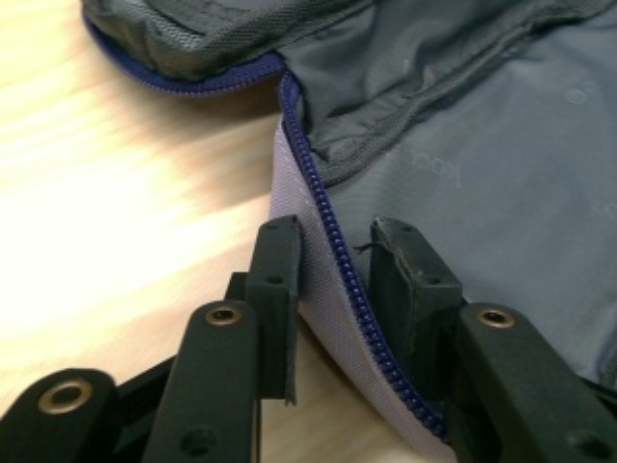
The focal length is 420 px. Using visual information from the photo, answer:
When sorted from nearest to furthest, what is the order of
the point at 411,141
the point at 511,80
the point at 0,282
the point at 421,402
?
the point at 421,402 → the point at 0,282 → the point at 411,141 → the point at 511,80

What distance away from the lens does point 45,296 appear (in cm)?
11.4

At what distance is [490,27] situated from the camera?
0.169 metres

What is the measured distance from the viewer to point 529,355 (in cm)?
6.3

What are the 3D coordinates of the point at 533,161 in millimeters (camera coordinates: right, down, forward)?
(77, -24, 144)

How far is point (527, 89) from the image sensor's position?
164 mm

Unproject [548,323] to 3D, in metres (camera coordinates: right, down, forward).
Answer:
(0.062, 0.024, 0.109)

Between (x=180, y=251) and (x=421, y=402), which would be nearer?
(x=421, y=402)

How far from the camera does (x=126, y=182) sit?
130mm

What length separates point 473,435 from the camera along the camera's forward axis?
0.066 meters

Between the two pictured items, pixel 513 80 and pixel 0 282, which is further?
pixel 513 80

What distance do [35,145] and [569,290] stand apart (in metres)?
0.167

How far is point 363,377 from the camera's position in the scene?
0.086 meters

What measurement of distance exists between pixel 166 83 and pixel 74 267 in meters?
0.065

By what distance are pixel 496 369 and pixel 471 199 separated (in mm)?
80

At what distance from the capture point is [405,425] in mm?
83

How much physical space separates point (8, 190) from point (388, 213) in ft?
0.377

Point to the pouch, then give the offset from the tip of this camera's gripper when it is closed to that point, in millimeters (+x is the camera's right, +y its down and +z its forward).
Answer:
[492,145], offset (56, -37, 32)
